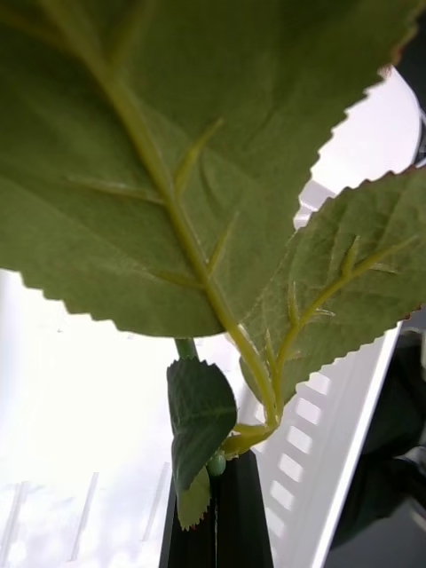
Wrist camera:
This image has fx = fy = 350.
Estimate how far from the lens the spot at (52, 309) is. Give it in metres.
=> 0.215 metres
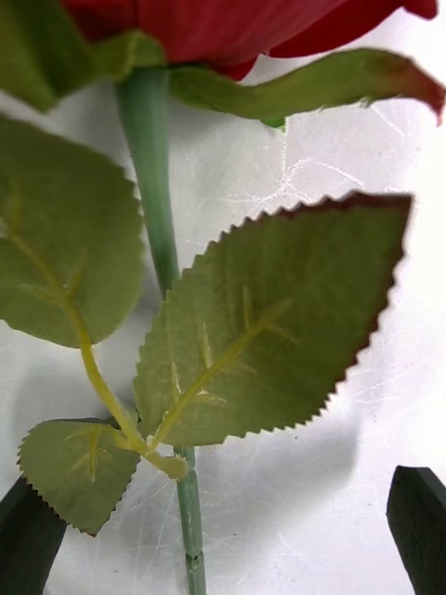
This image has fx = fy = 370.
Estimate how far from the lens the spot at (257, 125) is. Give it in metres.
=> 0.078 metres
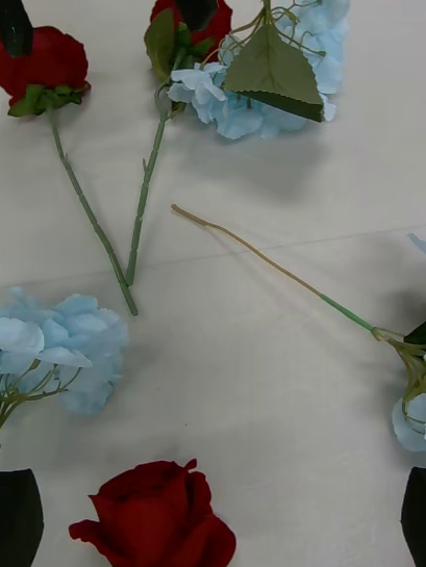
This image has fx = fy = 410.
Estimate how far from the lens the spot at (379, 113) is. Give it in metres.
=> 0.394 metres
